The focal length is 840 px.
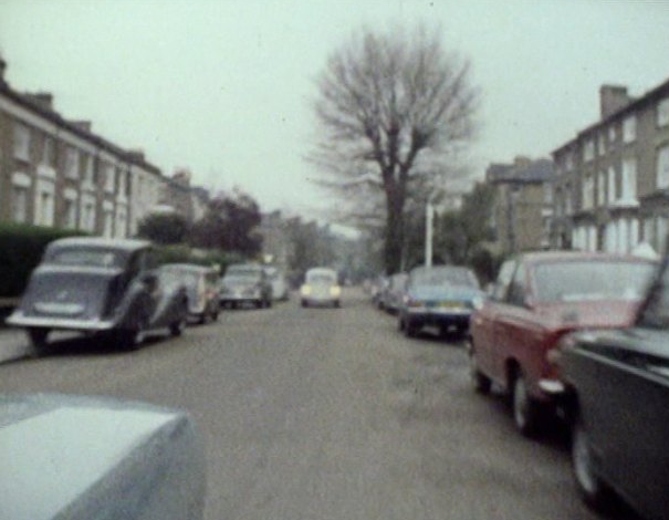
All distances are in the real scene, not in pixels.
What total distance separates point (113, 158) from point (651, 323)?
3947 centimetres

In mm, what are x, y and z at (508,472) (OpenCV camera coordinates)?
(1245, 1526, 6024)

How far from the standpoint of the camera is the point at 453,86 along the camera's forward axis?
4296 centimetres

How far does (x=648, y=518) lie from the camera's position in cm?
374

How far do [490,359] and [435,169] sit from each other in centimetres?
3785

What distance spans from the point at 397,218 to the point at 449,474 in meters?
40.8

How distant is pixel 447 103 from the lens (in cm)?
4345

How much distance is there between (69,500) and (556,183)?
57.6 meters

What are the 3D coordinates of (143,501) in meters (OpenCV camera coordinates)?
(-0.57, 0.72, 2.50)

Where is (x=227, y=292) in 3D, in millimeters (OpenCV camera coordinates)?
(-4117, 1252, 32183)

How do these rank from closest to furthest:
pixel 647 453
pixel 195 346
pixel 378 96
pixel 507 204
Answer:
pixel 647 453
pixel 195 346
pixel 378 96
pixel 507 204

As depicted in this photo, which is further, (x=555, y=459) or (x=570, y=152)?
(x=570, y=152)

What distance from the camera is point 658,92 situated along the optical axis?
36704mm

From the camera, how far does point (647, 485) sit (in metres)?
3.75

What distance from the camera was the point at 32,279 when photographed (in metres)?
14.0

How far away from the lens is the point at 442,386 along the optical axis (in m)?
10.6

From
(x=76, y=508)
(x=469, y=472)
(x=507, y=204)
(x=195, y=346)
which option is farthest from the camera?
(x=507, y=204)

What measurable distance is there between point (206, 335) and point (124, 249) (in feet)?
13.1

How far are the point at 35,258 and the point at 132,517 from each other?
17.7 metres

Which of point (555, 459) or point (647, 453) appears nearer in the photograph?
point (647, 453)

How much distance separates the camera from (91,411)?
9.47ft

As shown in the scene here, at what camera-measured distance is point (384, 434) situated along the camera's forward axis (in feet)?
24.3

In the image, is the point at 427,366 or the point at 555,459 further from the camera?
the point at 427,366
